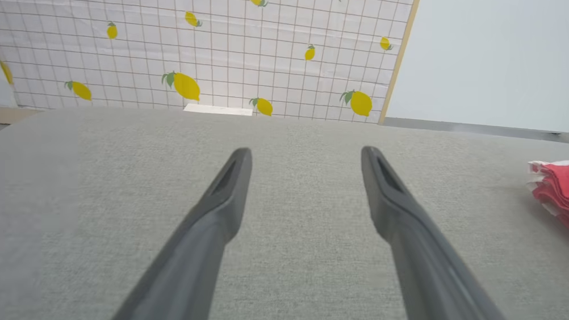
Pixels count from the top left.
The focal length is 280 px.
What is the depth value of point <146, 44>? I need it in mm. 807
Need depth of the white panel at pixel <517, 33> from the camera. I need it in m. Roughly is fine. 0.93
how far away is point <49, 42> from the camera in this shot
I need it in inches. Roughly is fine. 31
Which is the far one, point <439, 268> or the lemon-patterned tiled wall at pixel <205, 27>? lemon-patterned tiled wall at pixel <205, 27>
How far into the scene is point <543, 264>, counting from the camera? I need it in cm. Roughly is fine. 24
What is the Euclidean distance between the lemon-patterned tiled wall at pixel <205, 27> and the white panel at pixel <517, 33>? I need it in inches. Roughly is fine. 44
